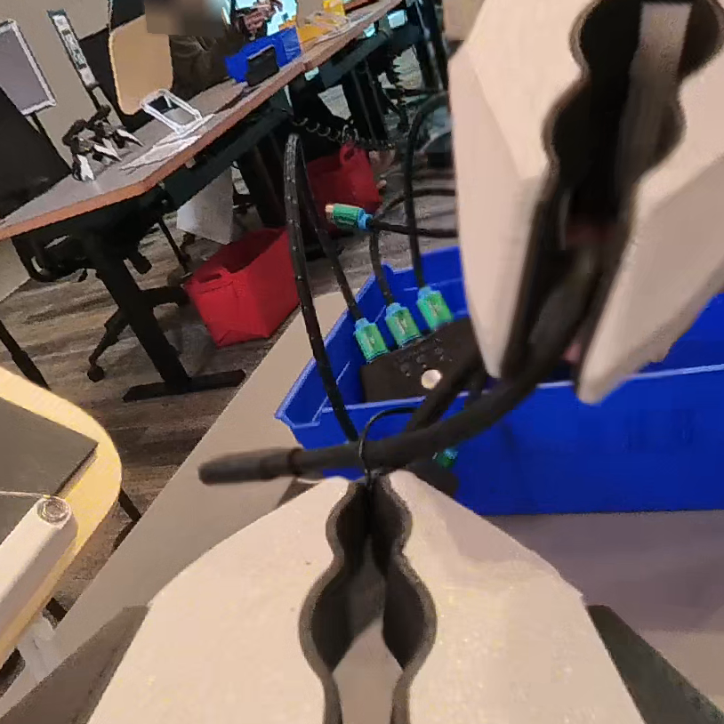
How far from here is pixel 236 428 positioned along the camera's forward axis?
69.5cm

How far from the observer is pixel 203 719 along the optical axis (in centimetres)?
7.1

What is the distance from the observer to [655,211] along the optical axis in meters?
0.103

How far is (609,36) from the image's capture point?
0.495ft

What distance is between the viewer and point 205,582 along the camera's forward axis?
94 millimetres

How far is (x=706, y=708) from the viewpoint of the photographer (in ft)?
0.234

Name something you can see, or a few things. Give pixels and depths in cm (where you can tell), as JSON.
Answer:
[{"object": "blue bin", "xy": [672, 429], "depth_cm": 36.9}, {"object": "thin black cable", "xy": [336, 462]}, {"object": "switch", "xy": [418, 374]}]

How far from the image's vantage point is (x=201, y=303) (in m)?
2.934
